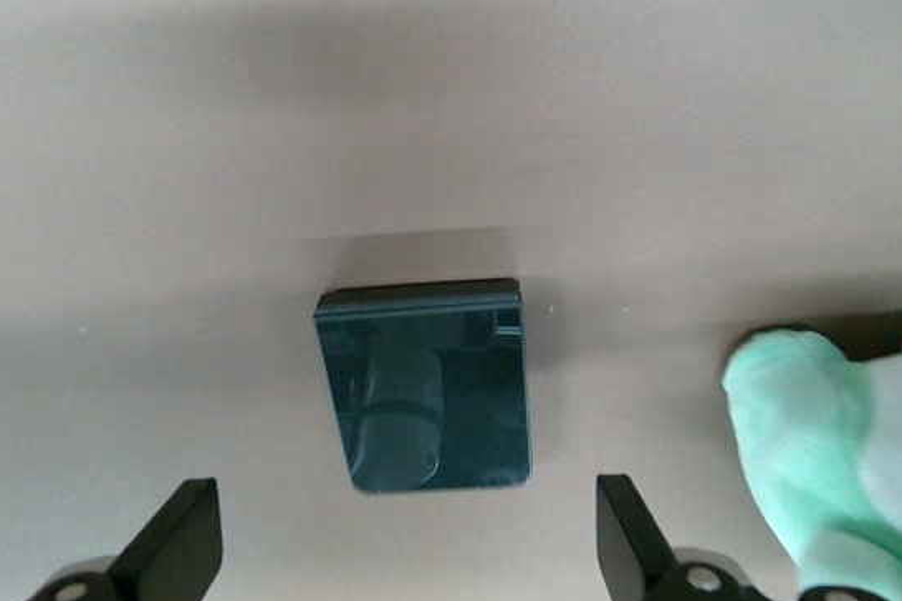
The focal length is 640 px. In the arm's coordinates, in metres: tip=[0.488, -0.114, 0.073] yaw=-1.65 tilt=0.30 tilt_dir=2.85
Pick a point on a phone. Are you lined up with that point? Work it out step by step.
Phone: at (422, 383)
Spot straight below the gripper: (430, 347)
Gap right in the image ≈ -0.003 m
Gap up in the image ≈ -0.015 m
Image right, in the arm's axes = (cos(yaw), sin(yaw)) = (cos(-1.65), sin(-1.65)) = (-0.079, -0.997)
Image up, in the arm's axes = (-sin(yaw), cos(yaw)) = (0.997, -0.079)
Move = gap right × image right + gap up × image up = -0.003 × (-0.079, -0.997) + (-0.015) × (0.997, -0.079) = (-0.015, 0.004) m
New position = tip + move = (0.488, -0.114) + (-0.015, 0.004) = (0.473, -0.110) m
Length of the move = √((-0.015)² + 0.004²) = 0.016 m
Lined up (within 0.02 m)? 0.016 < 0.02, so yes
